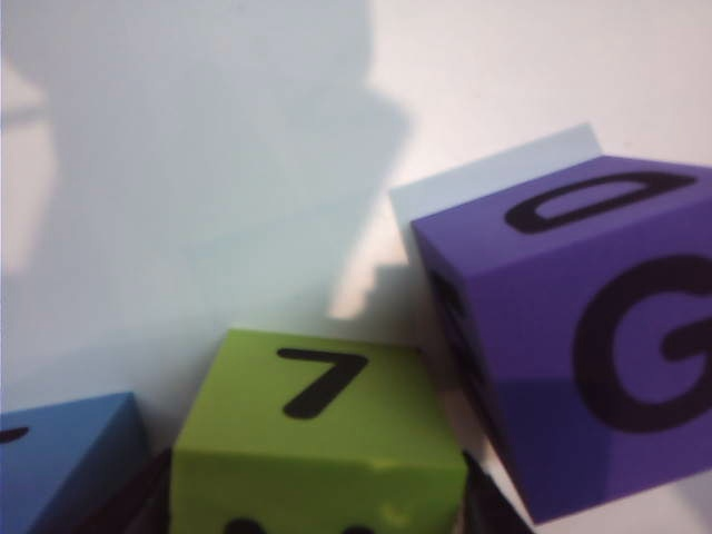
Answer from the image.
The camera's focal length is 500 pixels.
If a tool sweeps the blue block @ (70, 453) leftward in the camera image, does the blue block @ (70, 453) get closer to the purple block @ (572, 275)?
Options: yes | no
no

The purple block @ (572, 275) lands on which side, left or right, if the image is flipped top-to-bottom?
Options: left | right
right

